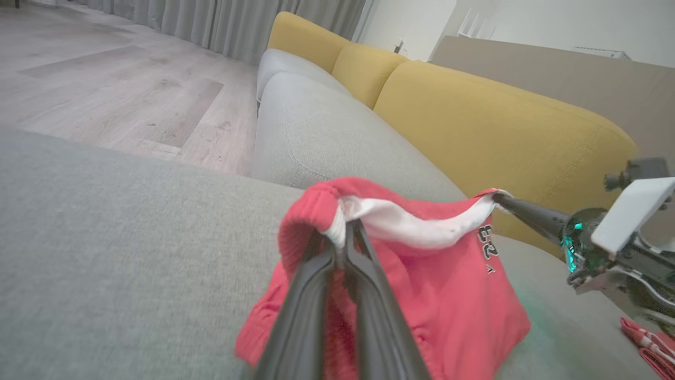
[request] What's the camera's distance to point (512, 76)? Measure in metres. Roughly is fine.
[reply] 1.10 m
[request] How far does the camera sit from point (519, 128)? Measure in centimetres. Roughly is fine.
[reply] 70 cm
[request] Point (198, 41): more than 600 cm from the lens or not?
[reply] no
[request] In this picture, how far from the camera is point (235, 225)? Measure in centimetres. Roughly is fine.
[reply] 22 cm
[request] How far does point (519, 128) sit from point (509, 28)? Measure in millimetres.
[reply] 1155 mm
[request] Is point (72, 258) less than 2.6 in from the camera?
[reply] no
